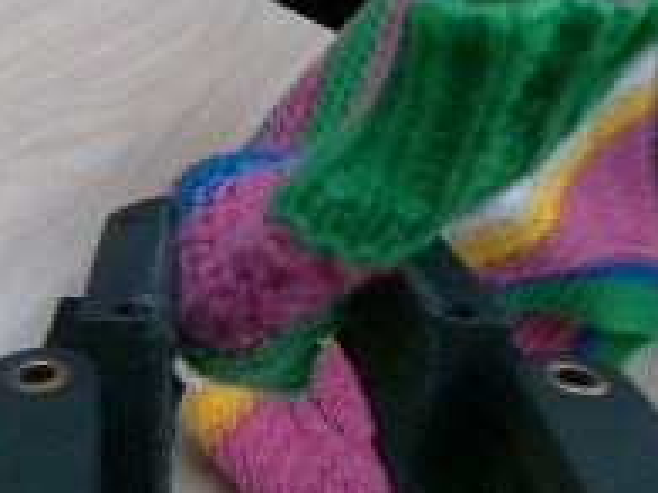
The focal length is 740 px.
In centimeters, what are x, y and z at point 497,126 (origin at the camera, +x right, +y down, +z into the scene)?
(1.5, -1.1, 7.0)

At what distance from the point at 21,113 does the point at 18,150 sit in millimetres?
26

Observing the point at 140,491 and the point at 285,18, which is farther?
the point at 285,18

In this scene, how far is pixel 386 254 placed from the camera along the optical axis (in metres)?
0.083

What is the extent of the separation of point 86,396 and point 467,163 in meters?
0.042

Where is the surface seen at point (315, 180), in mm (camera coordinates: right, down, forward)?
(-2, -7, 79)

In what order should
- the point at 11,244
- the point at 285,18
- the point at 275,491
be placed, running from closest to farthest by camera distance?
the point at 275,491
the point at 11,244
the point at 285,18

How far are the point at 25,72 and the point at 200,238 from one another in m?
0.233

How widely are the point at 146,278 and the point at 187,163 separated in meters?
0.216

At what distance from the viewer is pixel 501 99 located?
0.067 m

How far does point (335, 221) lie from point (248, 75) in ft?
1.021

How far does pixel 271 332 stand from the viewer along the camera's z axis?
0.095m

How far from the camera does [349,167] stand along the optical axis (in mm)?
77

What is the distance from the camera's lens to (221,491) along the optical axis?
0.186 metres

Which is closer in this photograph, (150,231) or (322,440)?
(150,231)

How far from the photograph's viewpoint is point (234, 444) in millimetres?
189

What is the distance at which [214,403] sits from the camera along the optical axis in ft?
0.632

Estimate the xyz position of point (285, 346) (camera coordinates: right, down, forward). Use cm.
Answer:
(-0.6, 1.3, 9.8)

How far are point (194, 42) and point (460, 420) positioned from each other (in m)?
0.335

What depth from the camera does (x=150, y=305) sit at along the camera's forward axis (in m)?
0.078

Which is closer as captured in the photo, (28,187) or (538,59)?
(538,59)

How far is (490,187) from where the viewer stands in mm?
76

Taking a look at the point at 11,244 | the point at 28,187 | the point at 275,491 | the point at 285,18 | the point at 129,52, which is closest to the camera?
the point at 275,491
